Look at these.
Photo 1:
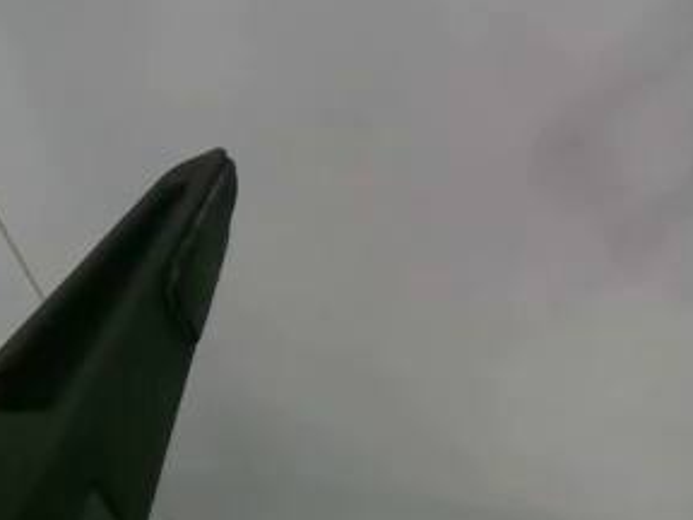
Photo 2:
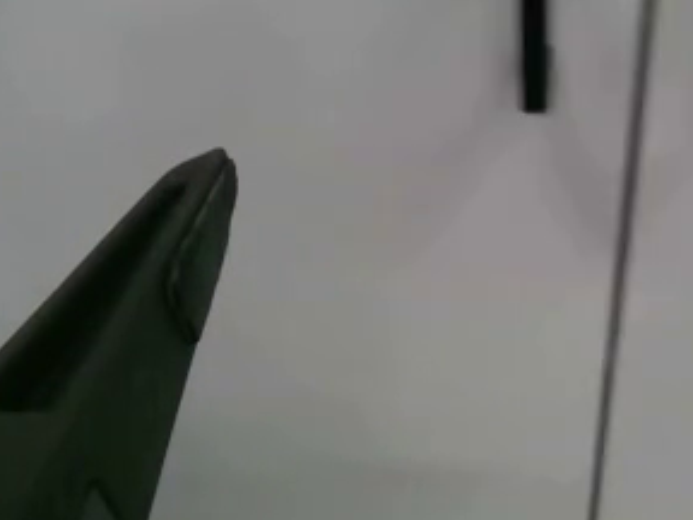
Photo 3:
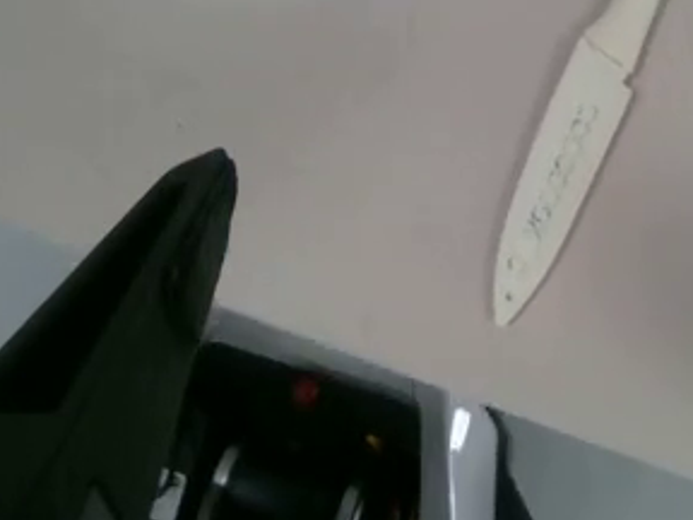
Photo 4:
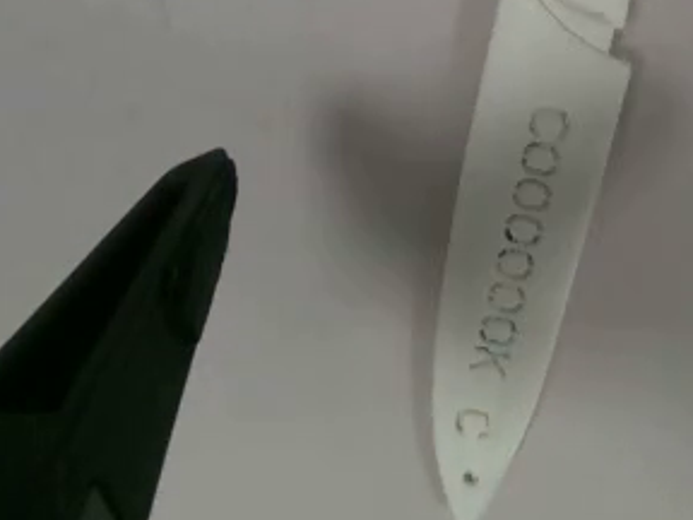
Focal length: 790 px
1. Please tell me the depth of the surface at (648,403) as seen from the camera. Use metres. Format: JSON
{"answer_m": 0.171}
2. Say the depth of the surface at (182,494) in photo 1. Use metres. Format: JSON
{"answer_m": 0.587}
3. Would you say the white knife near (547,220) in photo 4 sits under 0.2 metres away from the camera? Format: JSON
{"answer": true}
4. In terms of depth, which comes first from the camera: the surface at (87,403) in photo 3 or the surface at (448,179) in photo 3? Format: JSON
{"answer": "surface at (87,403) in photo 3"}
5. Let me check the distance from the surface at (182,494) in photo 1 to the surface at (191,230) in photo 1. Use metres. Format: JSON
{"answer_m": 0.514}
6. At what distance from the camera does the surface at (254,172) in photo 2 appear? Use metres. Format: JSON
{"answer_m": 0.355}
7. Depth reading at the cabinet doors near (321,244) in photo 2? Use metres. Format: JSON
{"answer_m": 0.375}
